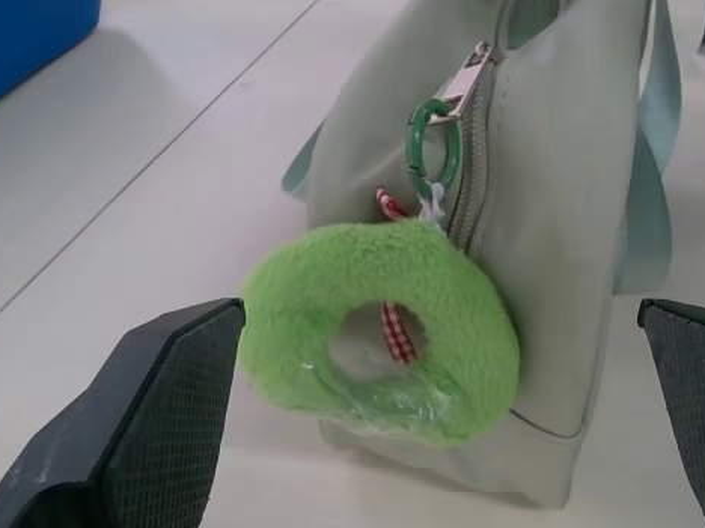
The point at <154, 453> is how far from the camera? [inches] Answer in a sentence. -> The point at <154, 453> has a depth from the camera of 2.7 inches.
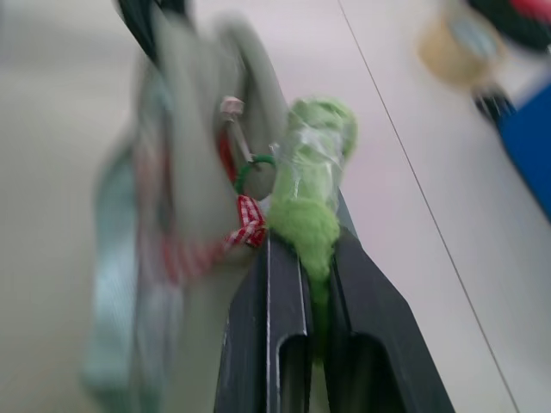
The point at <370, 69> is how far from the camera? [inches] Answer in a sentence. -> The point at <370, 69> has a depth from the camera of 17.6 inches.
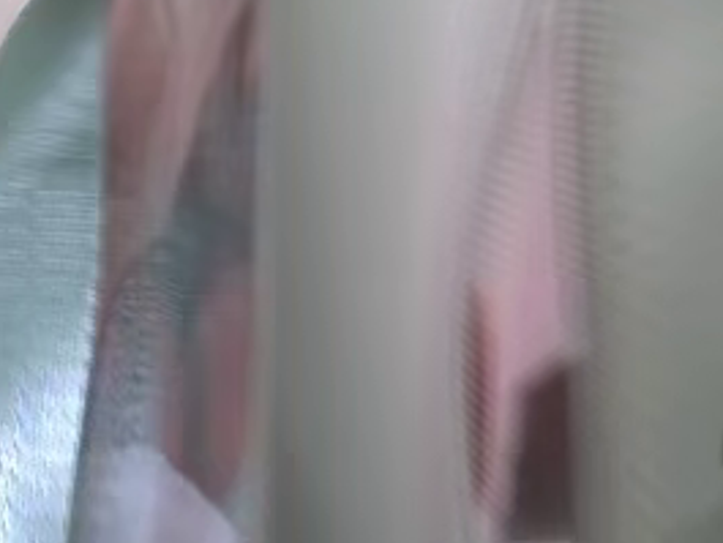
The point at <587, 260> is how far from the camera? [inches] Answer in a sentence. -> The point at <587, 260> has a depth from the camera of 4.0 inches.
